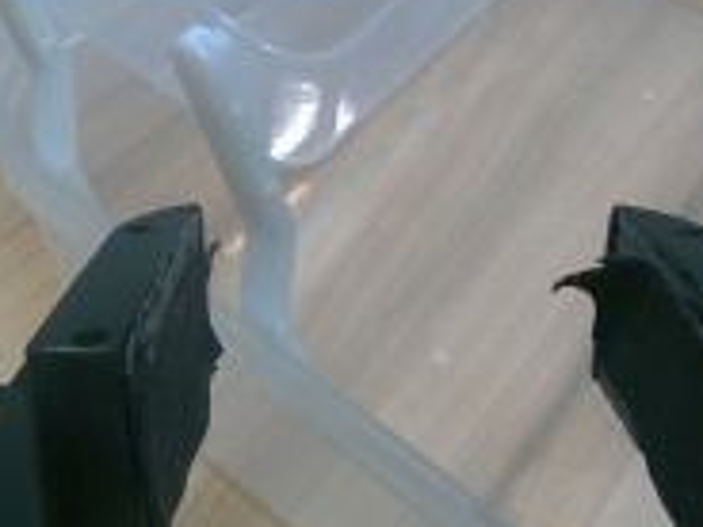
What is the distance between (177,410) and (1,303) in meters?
0.194

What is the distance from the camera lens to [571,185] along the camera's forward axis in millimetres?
322

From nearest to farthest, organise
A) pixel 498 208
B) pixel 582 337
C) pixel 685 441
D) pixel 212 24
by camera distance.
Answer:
1. pixel 685 441
2. pixel 212 24
3. pixel 582 337
4. pixel 498 208

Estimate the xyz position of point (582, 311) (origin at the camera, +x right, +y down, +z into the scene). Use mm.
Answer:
(81, 17, 292)

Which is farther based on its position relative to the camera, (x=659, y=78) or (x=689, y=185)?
(x=659, y=78)

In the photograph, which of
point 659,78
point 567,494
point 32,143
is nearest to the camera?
point 32,143

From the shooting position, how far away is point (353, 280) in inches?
11.20

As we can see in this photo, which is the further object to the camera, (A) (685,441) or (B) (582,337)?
(B) (582,337)

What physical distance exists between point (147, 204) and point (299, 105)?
0.162 m

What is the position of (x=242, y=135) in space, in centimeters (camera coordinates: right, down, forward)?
(-1.8, -2.1, 13.9)

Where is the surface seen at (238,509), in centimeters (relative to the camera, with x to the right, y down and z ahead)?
(-3.3, 7.2, 23.9)

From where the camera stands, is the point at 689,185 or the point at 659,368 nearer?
the point at 659,368

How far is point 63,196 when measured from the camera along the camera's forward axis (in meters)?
0.170

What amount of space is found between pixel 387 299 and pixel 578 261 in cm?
7.5

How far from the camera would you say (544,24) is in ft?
1.208

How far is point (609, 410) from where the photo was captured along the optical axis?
0.898 feet

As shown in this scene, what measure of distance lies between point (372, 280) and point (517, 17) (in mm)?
155

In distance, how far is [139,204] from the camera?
288mm

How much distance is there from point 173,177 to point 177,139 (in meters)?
0.017

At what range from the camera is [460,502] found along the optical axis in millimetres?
143

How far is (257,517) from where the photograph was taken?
239 millimetres

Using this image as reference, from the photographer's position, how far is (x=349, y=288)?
0.929 feet

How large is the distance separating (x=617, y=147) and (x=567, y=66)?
45 mm
